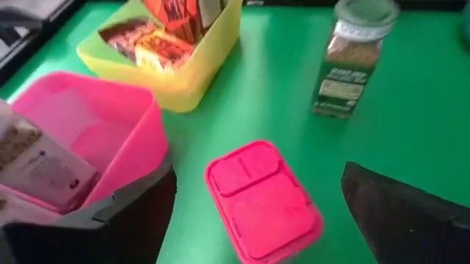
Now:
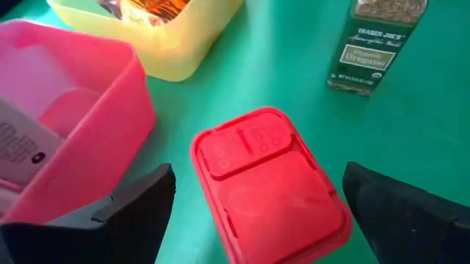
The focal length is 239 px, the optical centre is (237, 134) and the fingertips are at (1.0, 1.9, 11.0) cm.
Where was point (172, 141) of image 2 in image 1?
[182, 164]
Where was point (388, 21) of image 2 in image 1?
[353, 64]
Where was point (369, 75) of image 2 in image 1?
[344, 103]
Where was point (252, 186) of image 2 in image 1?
[250, 201]
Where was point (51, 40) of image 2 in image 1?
[83, 86]
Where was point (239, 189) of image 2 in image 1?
[241, 203]
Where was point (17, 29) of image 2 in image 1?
[58, 78]
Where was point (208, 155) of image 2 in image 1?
[218, 178]
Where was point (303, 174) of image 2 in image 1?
[287, 191]
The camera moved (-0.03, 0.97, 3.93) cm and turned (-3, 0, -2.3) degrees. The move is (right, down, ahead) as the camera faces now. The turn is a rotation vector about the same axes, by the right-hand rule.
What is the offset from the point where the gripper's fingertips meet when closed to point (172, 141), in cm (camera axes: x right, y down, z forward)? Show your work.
In image 1: (182, 164)
Lens distortion: small
Without the rotation = (182, 164) rotated by (3, 0, 2.3) degrees = (181, 149)
Parallax in x = 181 - 172 = 9 px, too small to triangulate
Depth ≈ 20.6 cm
Right of the camera = (x - centre x) * depth / focal length = (172 - 237) * 20.6 / 239 = -5.6 cm
Down from the camera = (y - centre y) * depth / focal length = (141 - 134) * 20.6 / 239 = 0.6 cm
From the fingertips = (right, down, depth) - fingertips = (-5.6, 0.6, 20.6) - (1.0, 1.9, 11.0) = (-6.6, -1.3, 9.6) cm
Between the fingers? no
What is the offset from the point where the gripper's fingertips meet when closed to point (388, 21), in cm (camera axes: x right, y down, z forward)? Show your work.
In image 1: (353, 64)
Lens distortion: small
Without the rotation = (353, 64) rotated by (3, 0, 2.3) degrees = (358, 55)
Parallax in y = 55 - 21 = 34 px
Pixels from centre = 55 - 134 = -79 px
Depth = (focal length * move down - pixels from centre * move ahead) / parallax = (239 * 0.97 - (-79) * 3.93) / 34 = (231.83 - (-310.47)) / 34 = 542.3 / 34 = 15.9 cm
Right of the camera ≈ 10.2 cm
Down from the camera ≈ -7.7 cm
From the fingertips = (right, down, depth) - fingertips = (10.2, -7.7, 15.9) - (1.0, 1.9, 11.0) = (9.2, -9.6, 4.9) cm
Between the fingers? no
